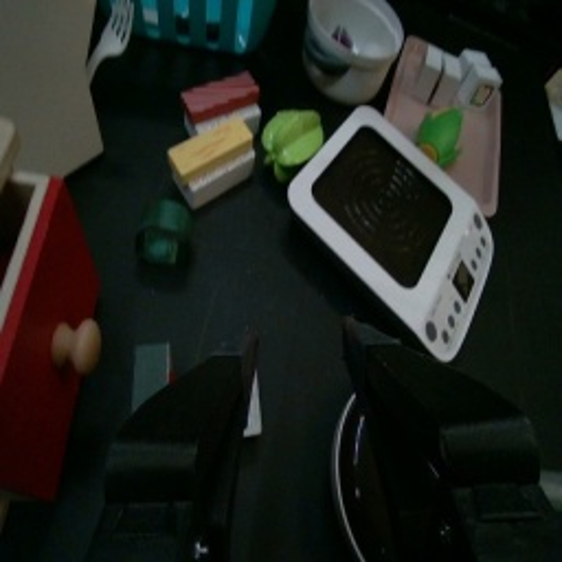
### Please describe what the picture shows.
The picture shows a dimly lit black surface with a white toy-like cooktop, eraser-like blocks, a green fruit-shaped object, a white bowl, a pink tray and a red drawer, with dark gripper fingers in the foreground.

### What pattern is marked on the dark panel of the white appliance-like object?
Concentric broken rings

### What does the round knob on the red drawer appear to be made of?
The knob appears to be made of light-coloured wood.

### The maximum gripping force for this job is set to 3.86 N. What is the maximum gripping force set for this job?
The maximum gripping force is set to 3.86 N.

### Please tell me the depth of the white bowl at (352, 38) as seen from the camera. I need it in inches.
16.8

